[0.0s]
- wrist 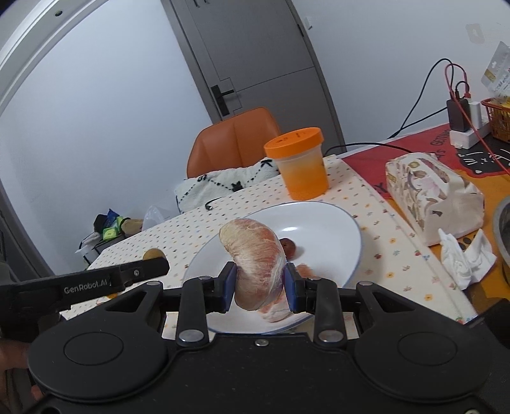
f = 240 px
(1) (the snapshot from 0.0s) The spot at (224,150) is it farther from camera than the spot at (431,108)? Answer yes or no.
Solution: Yes
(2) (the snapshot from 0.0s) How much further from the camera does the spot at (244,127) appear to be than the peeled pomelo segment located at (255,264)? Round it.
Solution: 82 cm
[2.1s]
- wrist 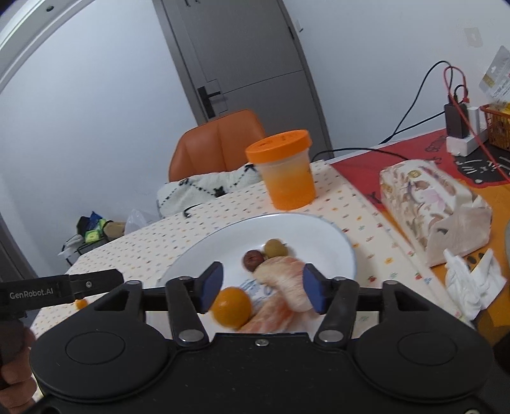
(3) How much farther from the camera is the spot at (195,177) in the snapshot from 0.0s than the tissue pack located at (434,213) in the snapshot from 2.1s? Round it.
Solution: 84 cm
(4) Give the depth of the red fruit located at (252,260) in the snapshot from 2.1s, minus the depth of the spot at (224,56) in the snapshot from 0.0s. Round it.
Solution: -118 cm
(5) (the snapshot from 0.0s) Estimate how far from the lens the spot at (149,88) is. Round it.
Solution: 147 cm
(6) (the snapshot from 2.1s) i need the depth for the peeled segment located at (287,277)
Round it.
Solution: 20 cm
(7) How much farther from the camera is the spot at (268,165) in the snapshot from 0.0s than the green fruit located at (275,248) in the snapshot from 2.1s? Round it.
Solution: 59 cm
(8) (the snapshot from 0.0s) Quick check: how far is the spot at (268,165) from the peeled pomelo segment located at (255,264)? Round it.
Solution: 74 cm
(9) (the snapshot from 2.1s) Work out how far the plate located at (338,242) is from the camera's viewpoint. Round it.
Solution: 22 cm
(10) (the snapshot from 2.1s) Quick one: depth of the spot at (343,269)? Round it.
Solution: 19 cm
